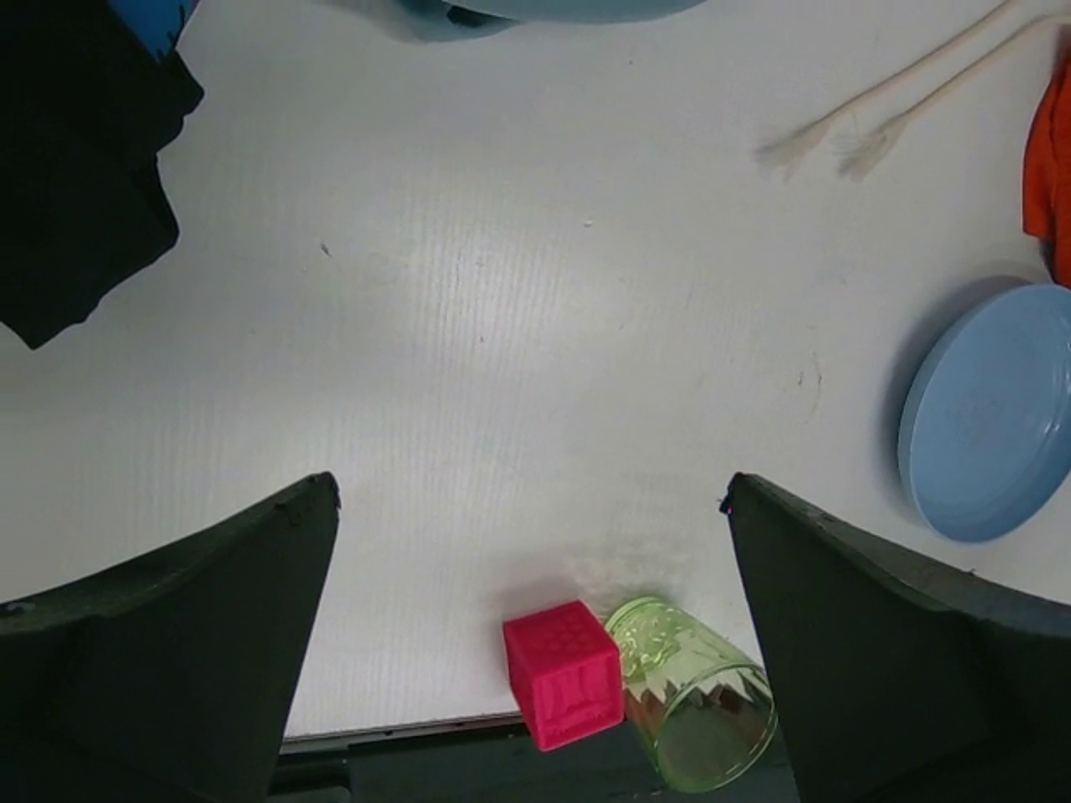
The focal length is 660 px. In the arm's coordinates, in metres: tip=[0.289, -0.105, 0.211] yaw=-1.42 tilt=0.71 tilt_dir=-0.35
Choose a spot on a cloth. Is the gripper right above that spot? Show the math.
Cloth: at (94, 104)
Spot straight below the gripper: (387, 345)
Offset right in the image ~ -0.092 m
Offset up in the image ~ 0.092 m
Image right, in the arm's axes = (cos(yaw), sin(yaw)) = (cos(-1.42), sin(-1.42)) = (0.150, -0.989)
Image up, in the arm's axes = (-sin(yaw), cos(yaw)) = (0.989, 0.150)
Move = offset right * image right + offset up * image up = -0.092 * (0.150, -0.989) + 0.092 * (0.989, 0.150) = (0.077, 0.105) m
Goal = tip + move = (0.289, -0.105) + (0.077, 0.105) = (0.366, 0.000) m
Distance to move = sqrt(0.077**2 + 0.105**2) = 0.130 m
Lined up (within 0.02 m)? 0.130 >= 0.02, so no
